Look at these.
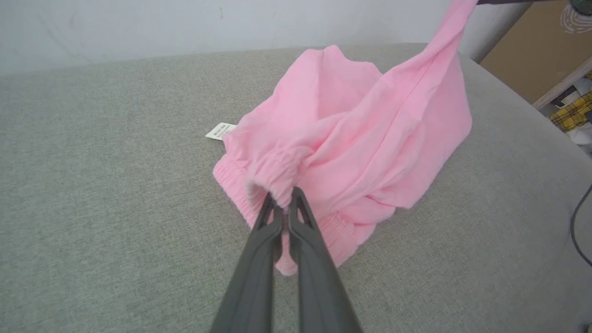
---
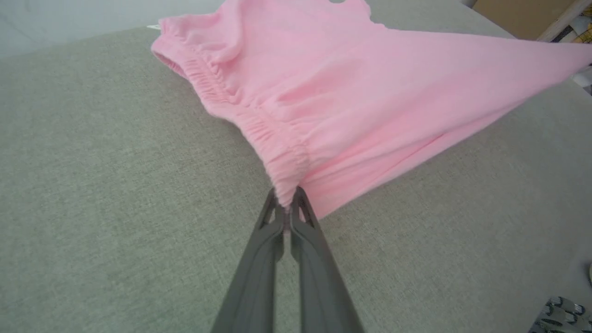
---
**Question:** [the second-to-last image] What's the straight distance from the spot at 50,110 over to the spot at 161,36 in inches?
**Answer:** around 10.4 in

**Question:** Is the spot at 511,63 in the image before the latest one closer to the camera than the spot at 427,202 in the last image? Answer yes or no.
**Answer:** no

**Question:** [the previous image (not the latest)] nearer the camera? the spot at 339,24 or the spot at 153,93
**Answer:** the spot at 153,93

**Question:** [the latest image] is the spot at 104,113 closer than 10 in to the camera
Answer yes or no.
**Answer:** yes

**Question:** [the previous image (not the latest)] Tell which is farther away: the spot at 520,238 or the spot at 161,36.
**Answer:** the spot at 161,36

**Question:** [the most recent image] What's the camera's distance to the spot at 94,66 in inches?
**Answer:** around 8.6 in

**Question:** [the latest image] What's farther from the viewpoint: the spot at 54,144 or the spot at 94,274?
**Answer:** the spot at 54,144

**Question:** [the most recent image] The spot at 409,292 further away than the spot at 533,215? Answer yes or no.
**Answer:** no

